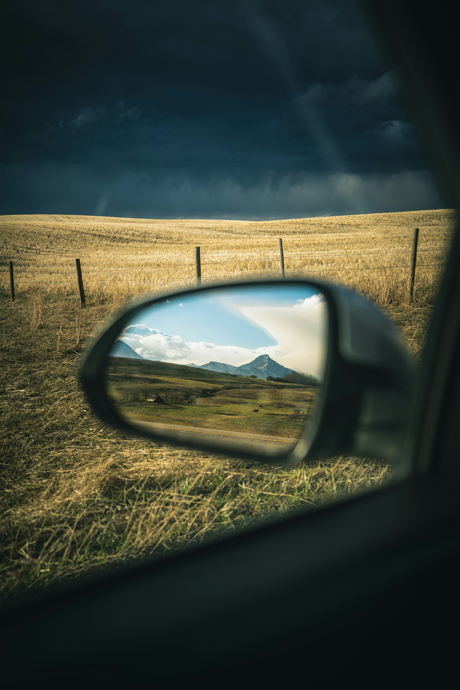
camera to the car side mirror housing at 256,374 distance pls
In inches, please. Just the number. 13
